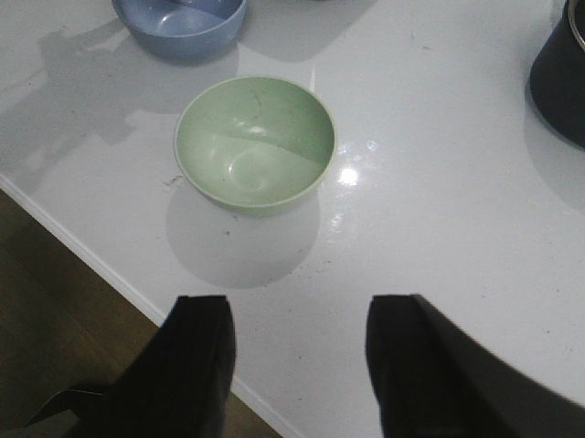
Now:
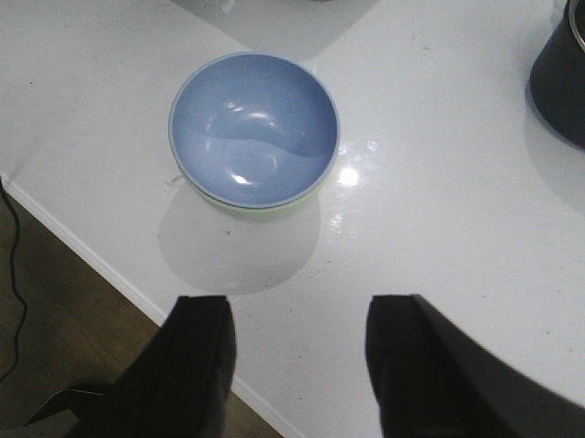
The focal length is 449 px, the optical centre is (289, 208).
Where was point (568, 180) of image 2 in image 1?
[567, 179]
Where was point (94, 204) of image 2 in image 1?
[93, 205]
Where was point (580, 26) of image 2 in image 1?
[580, 26]
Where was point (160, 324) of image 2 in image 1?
[159, 324]
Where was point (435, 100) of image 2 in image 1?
[434, 100]
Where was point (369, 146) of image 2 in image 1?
[369, 146]
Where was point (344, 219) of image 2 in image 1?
[343, 219]
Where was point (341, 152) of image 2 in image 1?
[340, 152]
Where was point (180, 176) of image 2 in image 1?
[180, 176]
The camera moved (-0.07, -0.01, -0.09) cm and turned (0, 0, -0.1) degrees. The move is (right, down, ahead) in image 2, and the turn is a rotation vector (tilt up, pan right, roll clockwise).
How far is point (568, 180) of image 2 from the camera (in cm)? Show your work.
Same point in image 1: (567, 179)
Lens distortion: small
With the camera's turn undone = (567, 179) rotated by (0, 0, 0.1) degrees = (567, 179)
Shift in x = 567 − 568 = -1 px, too small to triangulate
Estimated depth ≈ 43.0 cm
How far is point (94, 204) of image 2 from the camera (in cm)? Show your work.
Same point in image 1: (93, 205)
Lens distortion: small
With the camera's turn undone = (93, 205) rotated by (0, 0, 0.1) degrees = (93, 205)
Shift in x = 93 − 94 = -1 px, too small to triangulate
Estimated depth ≈ 40.5 cm
